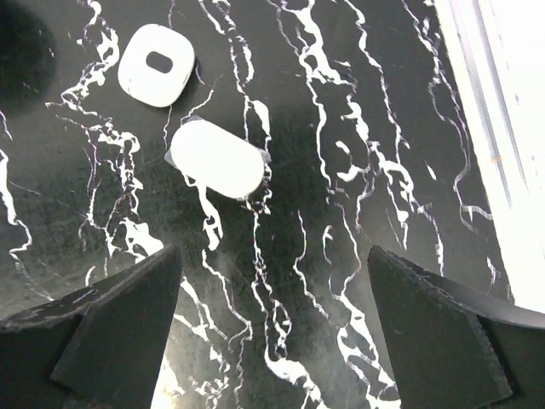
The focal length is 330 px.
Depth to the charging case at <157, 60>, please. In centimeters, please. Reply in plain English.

Roughly 22.5 cm.

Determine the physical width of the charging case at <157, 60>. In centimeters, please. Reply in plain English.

Looks like 4.5 cm.

